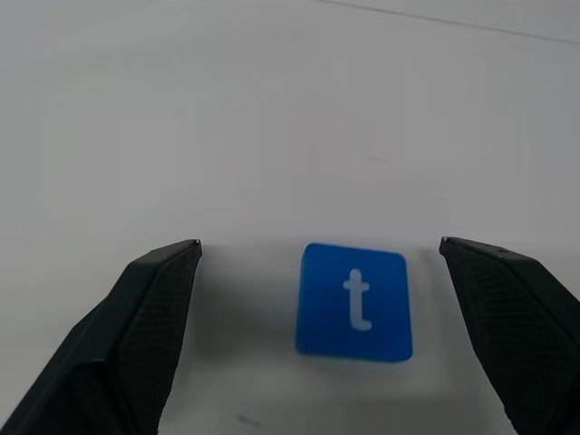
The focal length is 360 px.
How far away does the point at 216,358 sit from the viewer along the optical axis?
3.89 inches

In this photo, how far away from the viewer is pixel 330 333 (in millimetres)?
98

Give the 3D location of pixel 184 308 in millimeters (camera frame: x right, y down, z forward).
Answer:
(-25, 22, 88)

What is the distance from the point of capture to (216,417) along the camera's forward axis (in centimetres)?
9.0

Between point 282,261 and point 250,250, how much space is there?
0.01 metres

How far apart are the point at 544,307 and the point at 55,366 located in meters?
0.08

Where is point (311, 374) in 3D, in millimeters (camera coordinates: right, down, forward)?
(7, 45, 101)

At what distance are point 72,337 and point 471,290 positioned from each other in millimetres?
87

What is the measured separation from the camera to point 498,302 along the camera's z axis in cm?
7.6

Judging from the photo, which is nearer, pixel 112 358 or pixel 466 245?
pixel 112 358

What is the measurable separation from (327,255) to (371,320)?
2.3 cm

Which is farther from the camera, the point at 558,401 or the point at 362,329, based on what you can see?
the point at 362,329

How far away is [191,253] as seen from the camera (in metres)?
0.09

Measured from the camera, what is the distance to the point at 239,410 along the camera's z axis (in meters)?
0.09

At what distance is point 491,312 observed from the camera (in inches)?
3.09

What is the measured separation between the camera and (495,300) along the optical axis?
0.08 m

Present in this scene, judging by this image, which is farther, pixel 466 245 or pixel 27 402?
pixel 466 245

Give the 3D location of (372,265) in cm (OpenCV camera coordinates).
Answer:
(2.7, 1.5, 11.1)

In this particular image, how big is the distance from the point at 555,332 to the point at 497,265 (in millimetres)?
20

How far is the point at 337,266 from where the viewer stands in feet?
0.36
